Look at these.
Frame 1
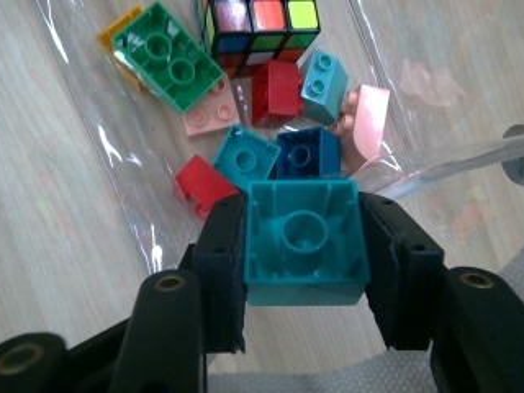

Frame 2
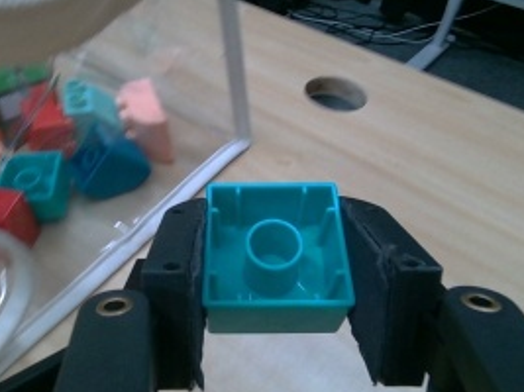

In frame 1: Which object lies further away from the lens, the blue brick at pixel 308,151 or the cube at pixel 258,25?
The blue brick.

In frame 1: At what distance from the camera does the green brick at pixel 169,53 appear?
Approx. 18.0 cm.

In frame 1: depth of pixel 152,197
Approx. 21.6 cm.

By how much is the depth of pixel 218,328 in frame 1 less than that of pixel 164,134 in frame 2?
18.0 cm.

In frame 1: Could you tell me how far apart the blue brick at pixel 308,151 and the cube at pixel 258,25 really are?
Approx. 7.4 cm.

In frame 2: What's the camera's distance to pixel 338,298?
Approx. 8.8 cm.

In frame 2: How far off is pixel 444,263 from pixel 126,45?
Approx. 29.9 cm.

